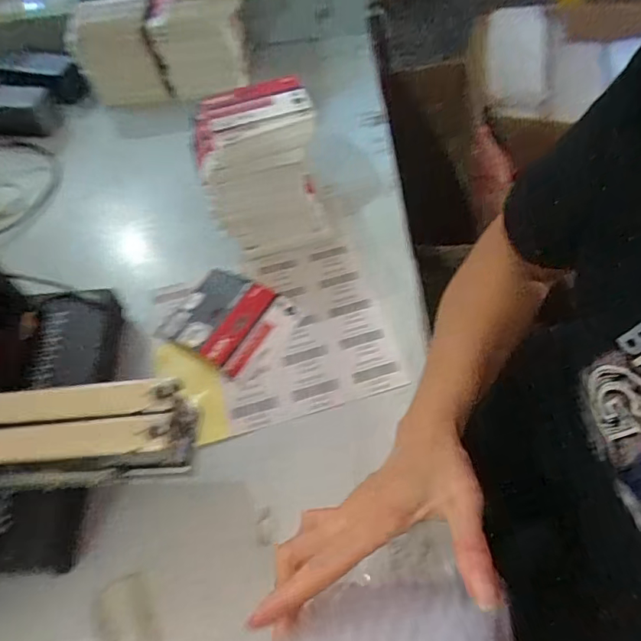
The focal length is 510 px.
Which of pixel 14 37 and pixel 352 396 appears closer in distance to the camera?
pixel 352 396

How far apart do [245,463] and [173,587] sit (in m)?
0.110

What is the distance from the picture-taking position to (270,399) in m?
0.487

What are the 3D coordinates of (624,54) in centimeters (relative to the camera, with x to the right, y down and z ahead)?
(69.4, -60.7, 115.9)

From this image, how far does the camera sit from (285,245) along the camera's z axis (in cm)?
58.3

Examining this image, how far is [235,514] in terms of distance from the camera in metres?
0.429

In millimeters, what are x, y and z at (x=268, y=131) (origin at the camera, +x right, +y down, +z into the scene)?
(-52, -186, 500)

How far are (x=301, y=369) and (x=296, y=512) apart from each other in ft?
0.443

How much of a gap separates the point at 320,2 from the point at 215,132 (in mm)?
465

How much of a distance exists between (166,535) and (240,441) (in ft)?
0.320

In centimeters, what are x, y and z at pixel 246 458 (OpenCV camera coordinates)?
(-6.6, 12.4, 45.4)

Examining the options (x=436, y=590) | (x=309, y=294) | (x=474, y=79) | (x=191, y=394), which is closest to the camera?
(x=436, y=590)

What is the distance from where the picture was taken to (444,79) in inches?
41.41

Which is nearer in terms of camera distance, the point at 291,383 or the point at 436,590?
the point at 436,590

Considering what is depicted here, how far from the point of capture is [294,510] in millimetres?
431

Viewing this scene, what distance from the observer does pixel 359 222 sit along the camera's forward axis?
0.603 m

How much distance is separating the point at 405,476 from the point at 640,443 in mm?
136

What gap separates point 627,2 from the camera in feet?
4.127

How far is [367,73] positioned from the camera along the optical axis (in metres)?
0.794

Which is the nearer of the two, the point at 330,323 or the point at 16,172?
the point at 330,323

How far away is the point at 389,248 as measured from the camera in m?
0.580

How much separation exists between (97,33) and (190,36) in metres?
0.134

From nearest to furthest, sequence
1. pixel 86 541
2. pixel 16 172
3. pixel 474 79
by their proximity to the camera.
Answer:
pixel 86 541 → pixel 16 172 → pixel 474 79
